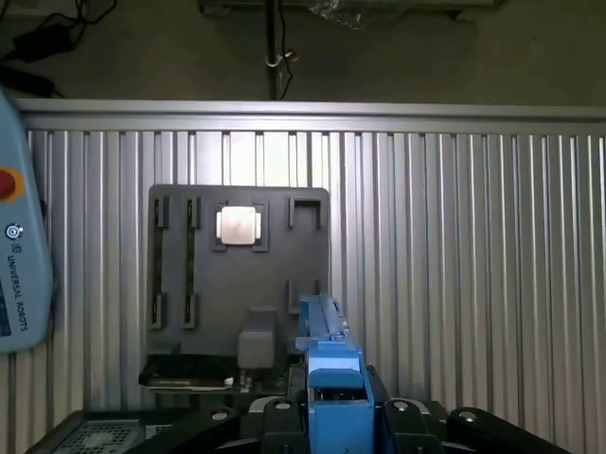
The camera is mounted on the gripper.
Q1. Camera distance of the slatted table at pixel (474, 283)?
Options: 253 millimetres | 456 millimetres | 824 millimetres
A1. 456 millimetres

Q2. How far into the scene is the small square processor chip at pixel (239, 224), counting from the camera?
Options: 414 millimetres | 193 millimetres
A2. 414 millimetres

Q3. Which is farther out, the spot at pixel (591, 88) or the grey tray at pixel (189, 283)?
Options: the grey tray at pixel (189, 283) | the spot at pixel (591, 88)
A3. the spot at pixel (591, 88)

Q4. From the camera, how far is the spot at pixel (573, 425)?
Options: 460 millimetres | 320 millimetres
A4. 460 millimetres

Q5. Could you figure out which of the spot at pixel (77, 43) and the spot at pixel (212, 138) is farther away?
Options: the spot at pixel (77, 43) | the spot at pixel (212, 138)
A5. the spot at pixel (77, 43)

